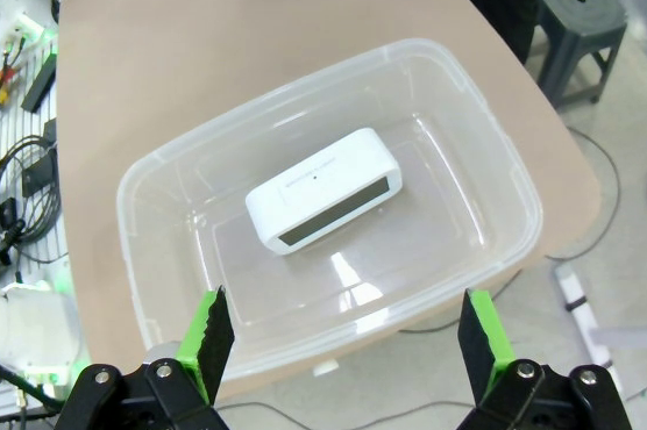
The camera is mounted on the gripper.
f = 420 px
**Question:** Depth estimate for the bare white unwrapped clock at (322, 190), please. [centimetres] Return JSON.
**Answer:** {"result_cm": 35}

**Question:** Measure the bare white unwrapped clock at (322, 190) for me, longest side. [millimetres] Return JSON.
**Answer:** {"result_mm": 133}

